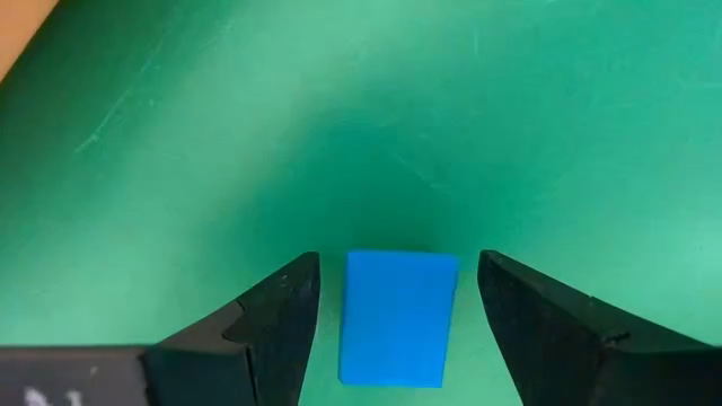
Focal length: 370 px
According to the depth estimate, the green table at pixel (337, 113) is 0.104 m from the camera.
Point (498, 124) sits 0.107 m from the camera.
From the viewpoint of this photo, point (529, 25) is 0.102 m away.
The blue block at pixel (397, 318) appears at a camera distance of 0.094 m.
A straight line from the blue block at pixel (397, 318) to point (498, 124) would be 0.063 m long.
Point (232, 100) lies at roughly 0.101 m from the camera.
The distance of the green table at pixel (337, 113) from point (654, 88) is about 0.094 m.
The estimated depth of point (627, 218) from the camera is 0.114 m.
